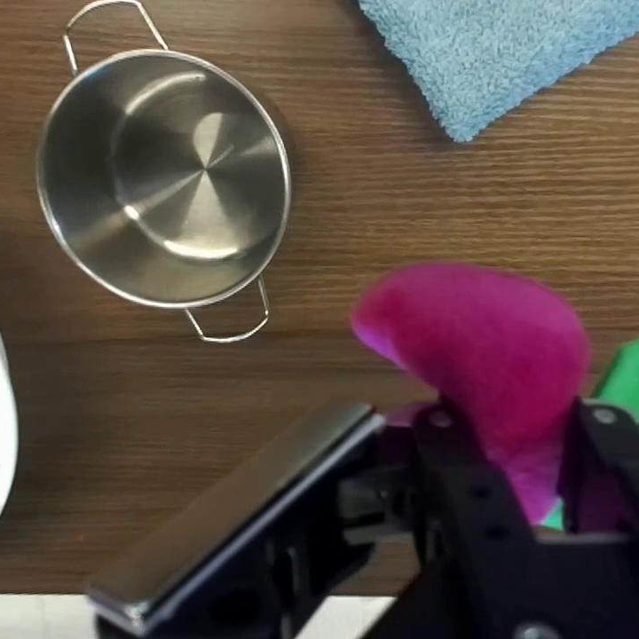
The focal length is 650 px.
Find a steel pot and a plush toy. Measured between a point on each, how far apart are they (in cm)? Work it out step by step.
Steel pot: pixel (165, 178), depth ≈ 30.3 cm
Plush toy: pixel (485, 346), depth ≈ 14.3 cm
Gap across the image ≈ 14.4 cm
Depth gap = 30.3 − 14.3 = 16.0 cm
Distance = √(gap across the image² + depth gap²) = √(14.4² + 16.0²) = 21.5 cm
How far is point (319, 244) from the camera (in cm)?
31.8
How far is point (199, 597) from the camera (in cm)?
8.4
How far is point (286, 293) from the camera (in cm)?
32.5
